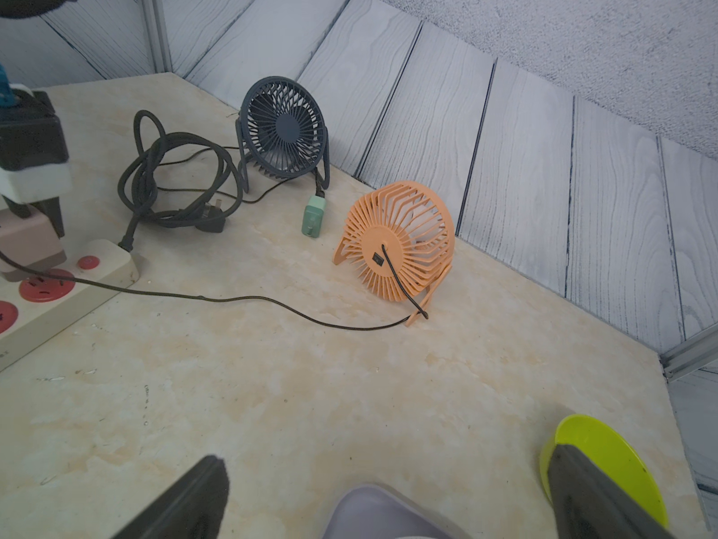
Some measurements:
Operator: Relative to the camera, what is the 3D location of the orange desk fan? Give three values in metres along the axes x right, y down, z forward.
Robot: (0.034, -0.074, 0.346)
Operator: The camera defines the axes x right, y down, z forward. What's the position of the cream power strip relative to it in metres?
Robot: (-0.292, 0.011, 0.255)
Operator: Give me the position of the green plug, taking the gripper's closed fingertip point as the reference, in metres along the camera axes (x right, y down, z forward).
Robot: (-0.081, -0.150, 0.326)
